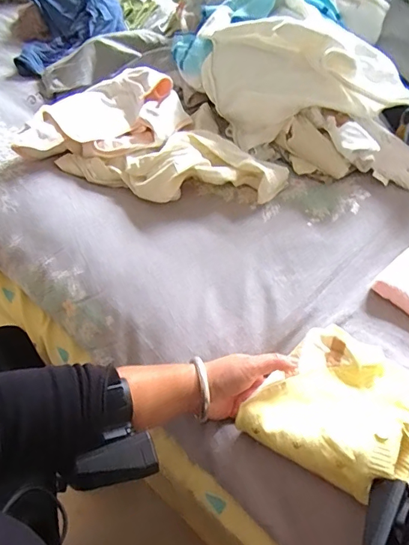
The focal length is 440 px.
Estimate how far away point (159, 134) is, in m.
0.62
